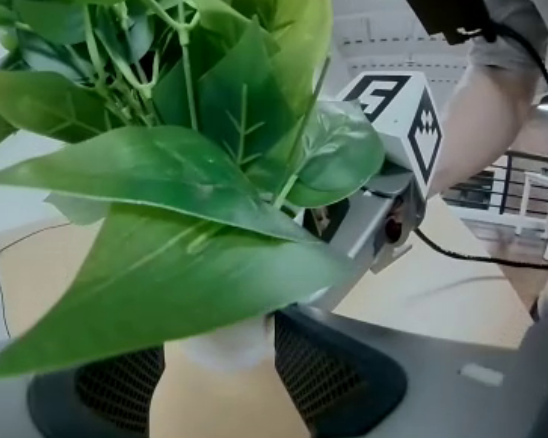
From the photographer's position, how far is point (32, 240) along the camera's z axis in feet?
1.137

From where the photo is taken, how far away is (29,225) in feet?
1.271

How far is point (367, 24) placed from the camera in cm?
323.1

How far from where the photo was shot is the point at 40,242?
13.82 inches
